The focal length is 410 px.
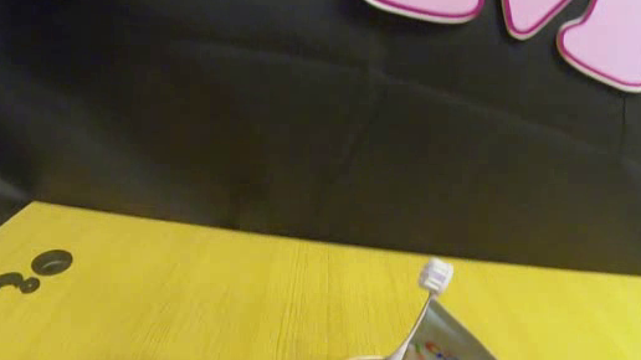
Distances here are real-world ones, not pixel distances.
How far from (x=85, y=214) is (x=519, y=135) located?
22.64 inches

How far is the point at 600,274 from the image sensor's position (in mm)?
523

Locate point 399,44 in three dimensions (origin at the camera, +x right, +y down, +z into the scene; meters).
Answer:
(0.067, -0.148, 0.352)

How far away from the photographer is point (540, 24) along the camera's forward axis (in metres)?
0.322

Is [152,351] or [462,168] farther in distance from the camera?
[462,168]

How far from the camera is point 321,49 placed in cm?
35.8

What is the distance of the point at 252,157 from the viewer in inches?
17.04

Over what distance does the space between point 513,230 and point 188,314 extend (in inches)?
16.25

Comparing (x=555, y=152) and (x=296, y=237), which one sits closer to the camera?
(x=555, y=152)

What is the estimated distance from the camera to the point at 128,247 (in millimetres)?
444

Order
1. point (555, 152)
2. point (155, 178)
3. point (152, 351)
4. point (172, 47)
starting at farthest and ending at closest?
point (155, 178) → point (555, 152) → point (172, 47) → point (152, 351)

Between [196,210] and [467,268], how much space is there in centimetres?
36.9

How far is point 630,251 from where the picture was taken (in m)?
0.488

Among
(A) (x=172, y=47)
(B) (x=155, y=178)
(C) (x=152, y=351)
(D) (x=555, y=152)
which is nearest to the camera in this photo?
(C) (x=152, y=351)

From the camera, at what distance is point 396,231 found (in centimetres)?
48.4

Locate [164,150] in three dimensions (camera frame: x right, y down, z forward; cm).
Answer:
(-17.9, -4.3, 43.1)

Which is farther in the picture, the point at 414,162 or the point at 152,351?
the point at 414,162

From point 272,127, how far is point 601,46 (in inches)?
14.23

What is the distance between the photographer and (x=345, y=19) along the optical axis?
0.341 m

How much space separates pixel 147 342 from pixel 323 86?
313 millimetres

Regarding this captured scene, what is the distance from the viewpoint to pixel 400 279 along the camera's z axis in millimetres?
462

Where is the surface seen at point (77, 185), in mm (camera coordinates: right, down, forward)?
(-328, -7, 462)

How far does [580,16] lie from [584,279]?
45.5cm
